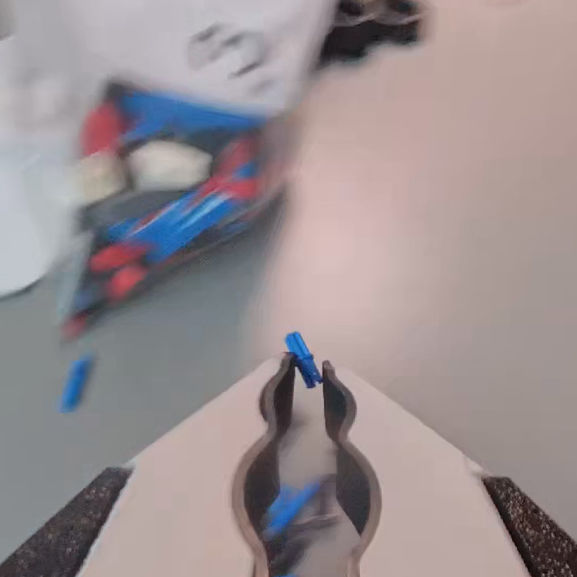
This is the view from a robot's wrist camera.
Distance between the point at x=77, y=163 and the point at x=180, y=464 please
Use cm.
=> 16.9 cm
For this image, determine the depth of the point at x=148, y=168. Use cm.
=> 24.3 cm
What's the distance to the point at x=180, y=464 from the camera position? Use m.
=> 0.094 m
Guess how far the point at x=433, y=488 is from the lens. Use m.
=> 0.086 m
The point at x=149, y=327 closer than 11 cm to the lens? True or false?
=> false
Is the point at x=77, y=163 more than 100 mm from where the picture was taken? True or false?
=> true
